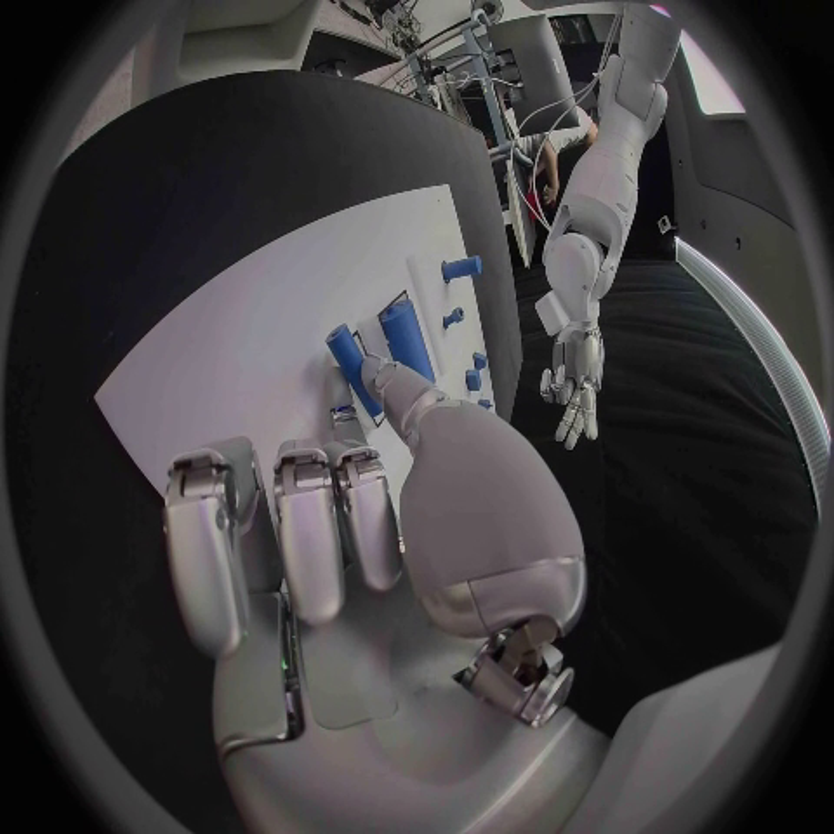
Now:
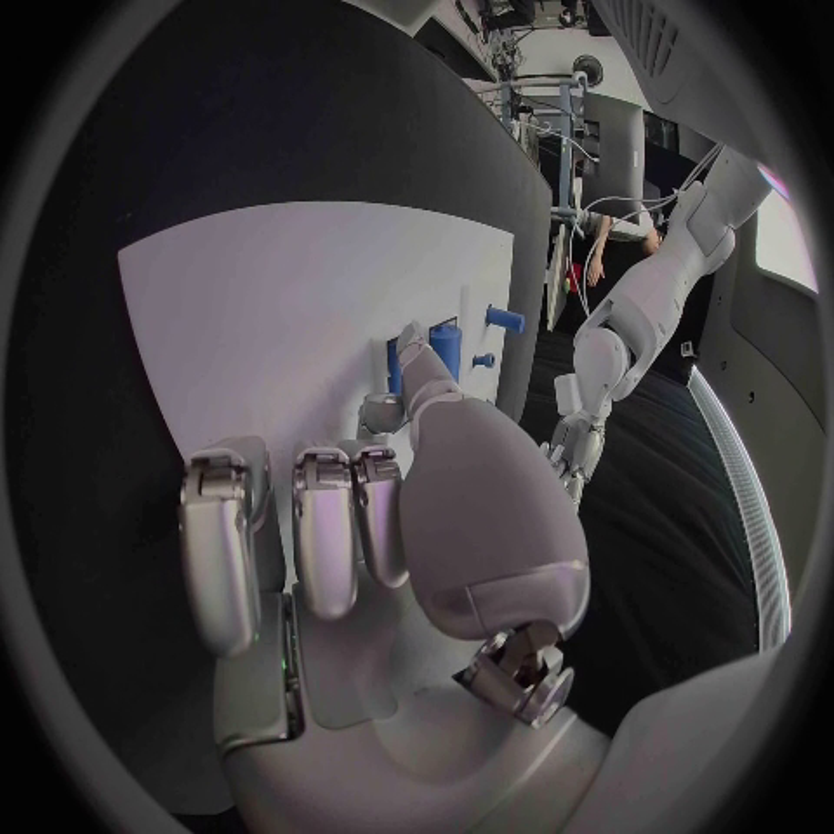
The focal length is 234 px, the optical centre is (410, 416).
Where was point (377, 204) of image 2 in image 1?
[308, 225]
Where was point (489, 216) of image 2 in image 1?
[421, 185]
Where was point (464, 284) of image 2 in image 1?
[414, 256]
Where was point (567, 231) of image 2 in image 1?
[514, 165]
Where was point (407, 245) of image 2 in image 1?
[346, 247]
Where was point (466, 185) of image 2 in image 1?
[389, 168]
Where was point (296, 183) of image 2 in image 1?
[233, 243]
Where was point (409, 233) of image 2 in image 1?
[345, 236]
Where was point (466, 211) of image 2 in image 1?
[396, 191]
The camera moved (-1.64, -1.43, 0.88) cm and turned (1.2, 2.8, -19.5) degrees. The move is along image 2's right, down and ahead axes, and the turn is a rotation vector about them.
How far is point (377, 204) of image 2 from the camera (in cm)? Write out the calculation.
In image 1: (308, 225)
Lens distortion: too large to triangulate
Depth by eye ≈ 11.3 cm
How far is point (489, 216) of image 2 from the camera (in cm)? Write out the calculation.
In image 1: (421, 185)
Lens distortion: too large to triangulate
Depth by eye ≈ 21.6 cm
